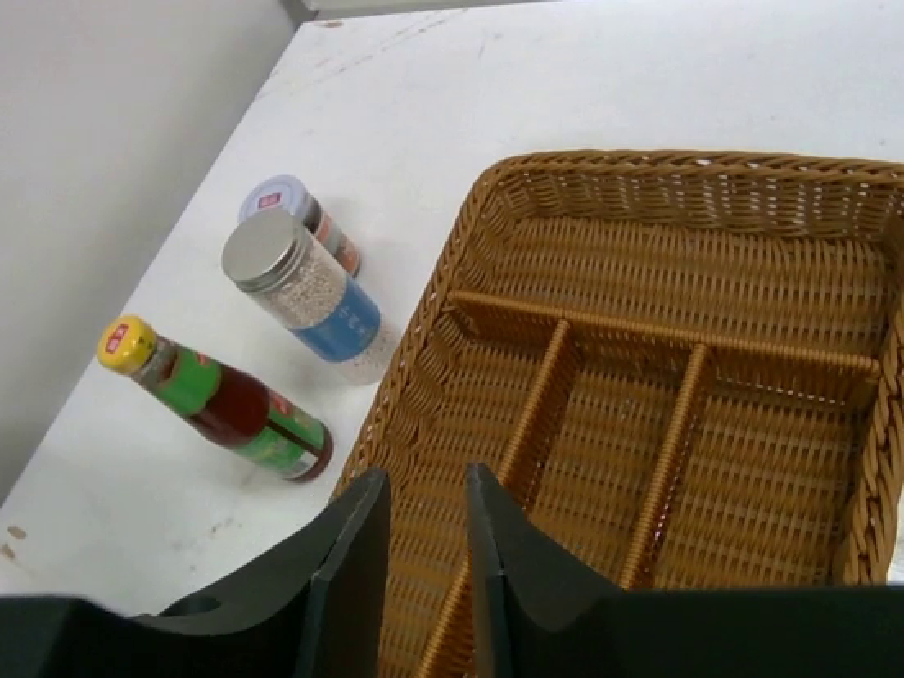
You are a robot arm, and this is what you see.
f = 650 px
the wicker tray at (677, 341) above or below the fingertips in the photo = above
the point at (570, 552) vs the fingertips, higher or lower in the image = lower
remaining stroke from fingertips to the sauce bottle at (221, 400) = 180 mm
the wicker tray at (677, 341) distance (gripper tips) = 263 mm
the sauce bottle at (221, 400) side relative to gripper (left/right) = left
